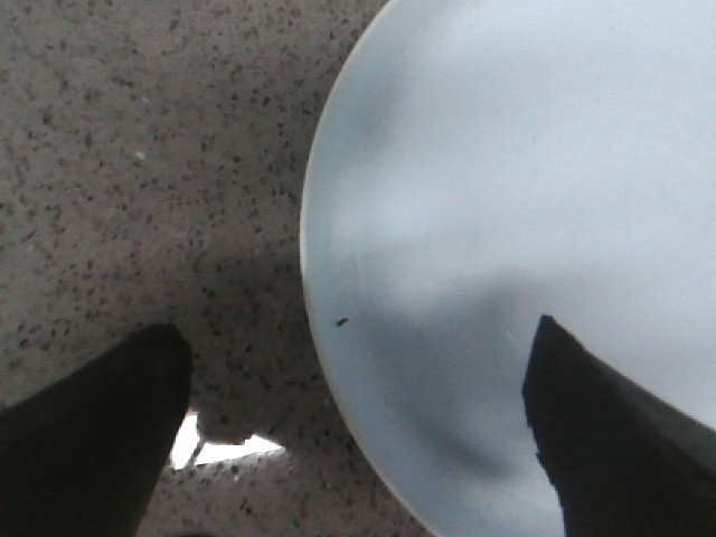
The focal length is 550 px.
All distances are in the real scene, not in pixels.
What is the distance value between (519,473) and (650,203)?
0.279 feet

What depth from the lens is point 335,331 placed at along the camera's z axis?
14.4 centimetres

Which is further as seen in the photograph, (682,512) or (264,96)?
(264,96)

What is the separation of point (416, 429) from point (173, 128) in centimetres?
10.8

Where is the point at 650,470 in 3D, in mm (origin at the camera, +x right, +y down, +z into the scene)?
(39, 30, 73)

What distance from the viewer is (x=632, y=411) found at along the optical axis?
0.08 metres

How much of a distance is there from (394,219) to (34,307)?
103 mm

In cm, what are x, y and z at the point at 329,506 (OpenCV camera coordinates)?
(-0.8, 7.1, 15.0)

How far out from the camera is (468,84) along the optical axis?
0.526 ft

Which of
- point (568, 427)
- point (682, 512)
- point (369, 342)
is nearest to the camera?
point (682, 512)

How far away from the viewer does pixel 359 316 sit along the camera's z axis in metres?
0.15

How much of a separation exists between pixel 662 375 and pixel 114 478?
0.463ft

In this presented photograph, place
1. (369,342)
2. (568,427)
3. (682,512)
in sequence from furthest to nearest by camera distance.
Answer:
1. (369,342)
2. (568,427)
3. (682,512)

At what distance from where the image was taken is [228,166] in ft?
0.52

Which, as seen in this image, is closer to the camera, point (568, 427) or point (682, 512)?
point (682, 512)

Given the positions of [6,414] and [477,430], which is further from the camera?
[477,430]

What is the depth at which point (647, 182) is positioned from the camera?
0.16 meters

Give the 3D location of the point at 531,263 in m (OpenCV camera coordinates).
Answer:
(0.049, 0.006, 0.157)

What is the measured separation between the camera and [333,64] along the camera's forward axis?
0.528 ft

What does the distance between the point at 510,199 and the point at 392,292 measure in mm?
44

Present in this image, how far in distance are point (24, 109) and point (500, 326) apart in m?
0.15

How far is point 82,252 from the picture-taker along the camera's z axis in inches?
6.07

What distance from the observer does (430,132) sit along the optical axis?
157 millimetres
